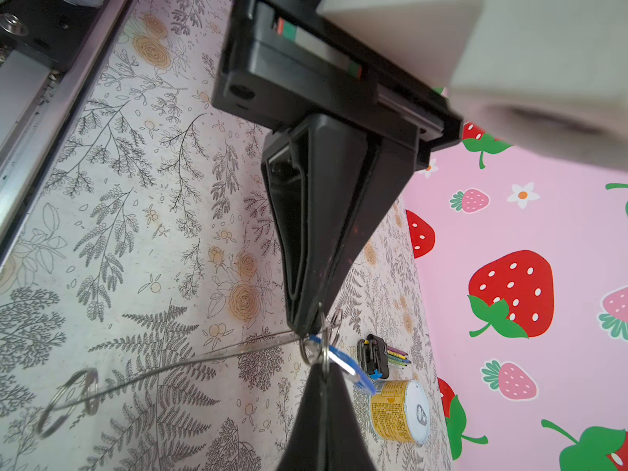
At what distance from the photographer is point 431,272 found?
28.25 inches

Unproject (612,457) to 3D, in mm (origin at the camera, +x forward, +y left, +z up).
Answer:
(430, -504, -351)

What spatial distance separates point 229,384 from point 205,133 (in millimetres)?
268

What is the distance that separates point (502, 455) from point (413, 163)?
2.290 feet

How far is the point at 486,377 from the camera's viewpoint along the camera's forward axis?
1.881ft

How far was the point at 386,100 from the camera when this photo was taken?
3.83 inches

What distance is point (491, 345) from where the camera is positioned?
0.582 meters

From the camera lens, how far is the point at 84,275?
21.0cm

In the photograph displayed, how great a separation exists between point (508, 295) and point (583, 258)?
15.5cm

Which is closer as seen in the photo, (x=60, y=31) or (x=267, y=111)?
(x=267, y=111)

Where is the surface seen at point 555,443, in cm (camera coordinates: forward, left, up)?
(47.7, -45.1, -36.2)

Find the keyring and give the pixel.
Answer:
[182,362]

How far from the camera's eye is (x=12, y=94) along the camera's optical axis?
211 millimetres

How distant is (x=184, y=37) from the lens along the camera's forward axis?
1.158 ft

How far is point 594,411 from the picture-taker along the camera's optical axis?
0.455 meters

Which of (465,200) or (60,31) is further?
(465,200)

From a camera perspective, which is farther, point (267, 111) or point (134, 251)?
point (134, 251)

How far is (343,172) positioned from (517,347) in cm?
67.4
